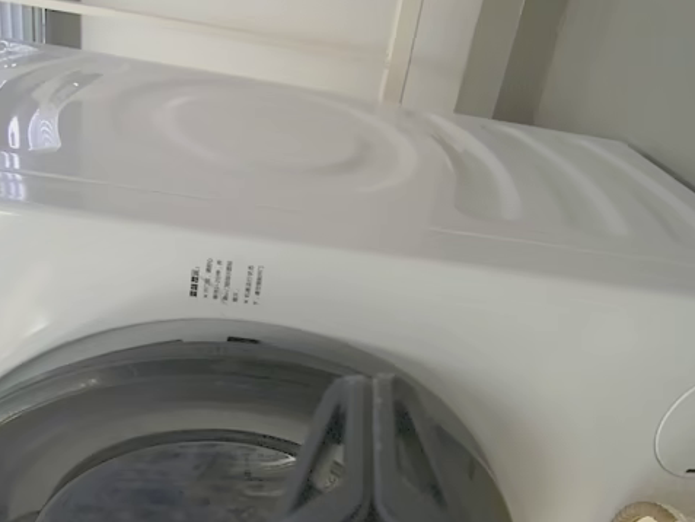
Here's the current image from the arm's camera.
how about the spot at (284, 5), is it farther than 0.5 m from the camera yes
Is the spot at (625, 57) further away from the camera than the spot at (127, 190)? yes
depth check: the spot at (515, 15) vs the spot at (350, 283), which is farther spot at (515, 15)
